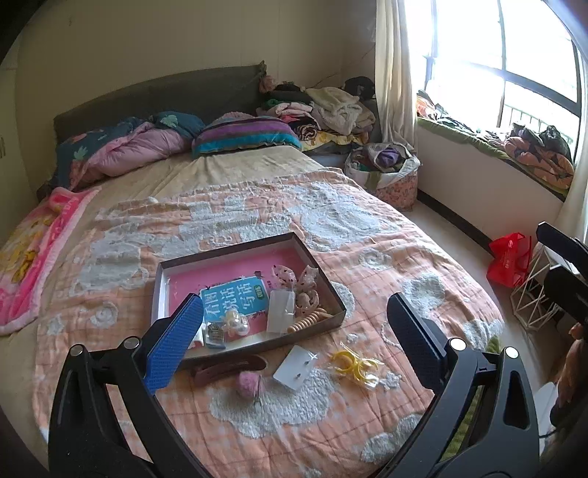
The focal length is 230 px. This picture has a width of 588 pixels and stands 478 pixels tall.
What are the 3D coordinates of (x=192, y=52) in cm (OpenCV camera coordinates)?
(-94.5, -170.1, 144.8)

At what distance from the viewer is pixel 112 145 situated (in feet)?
2.91

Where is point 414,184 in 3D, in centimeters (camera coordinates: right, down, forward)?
(90.7, -37.0, 149.0)

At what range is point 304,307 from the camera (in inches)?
13.42

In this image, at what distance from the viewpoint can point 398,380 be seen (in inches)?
10.15

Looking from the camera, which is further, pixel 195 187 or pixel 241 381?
pixel 195 187

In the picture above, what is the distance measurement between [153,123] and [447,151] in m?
2.05

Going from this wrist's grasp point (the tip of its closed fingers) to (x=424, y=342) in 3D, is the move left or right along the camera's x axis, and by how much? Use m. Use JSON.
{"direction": "right", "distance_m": 0.051}

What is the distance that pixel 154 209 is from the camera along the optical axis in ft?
2.08

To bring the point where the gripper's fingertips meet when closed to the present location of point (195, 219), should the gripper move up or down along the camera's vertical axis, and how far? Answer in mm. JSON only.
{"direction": "up", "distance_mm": 77}

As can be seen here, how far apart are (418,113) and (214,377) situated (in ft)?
6.90

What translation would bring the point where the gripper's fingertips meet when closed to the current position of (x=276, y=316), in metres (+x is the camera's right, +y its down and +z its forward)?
(-0.026, 0.093, 0.206)

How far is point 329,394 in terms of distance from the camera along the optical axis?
25.4 cm

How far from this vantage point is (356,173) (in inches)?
60.81

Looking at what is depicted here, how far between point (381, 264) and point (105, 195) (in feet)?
3.89

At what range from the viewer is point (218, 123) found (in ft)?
3.93

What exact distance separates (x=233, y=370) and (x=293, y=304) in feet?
0.46

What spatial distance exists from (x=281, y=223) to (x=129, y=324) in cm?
43.7

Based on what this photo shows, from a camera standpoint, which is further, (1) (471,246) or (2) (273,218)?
(1) (471,246)

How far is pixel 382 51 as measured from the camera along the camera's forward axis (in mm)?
1306

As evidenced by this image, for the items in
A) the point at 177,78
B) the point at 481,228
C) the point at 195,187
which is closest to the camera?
the point at 195,187

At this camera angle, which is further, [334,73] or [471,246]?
[334,73]

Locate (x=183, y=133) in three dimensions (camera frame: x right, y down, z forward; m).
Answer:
(-0.646, -0.595, 1.132)

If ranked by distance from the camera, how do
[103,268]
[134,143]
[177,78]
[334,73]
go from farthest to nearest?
1. [334,73]
2. [177,78]
3. [134,143]
4. [103,268]

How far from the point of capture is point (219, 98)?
1680mm

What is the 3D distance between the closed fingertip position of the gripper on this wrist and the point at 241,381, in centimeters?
20.3

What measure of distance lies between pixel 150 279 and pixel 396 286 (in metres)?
0.51
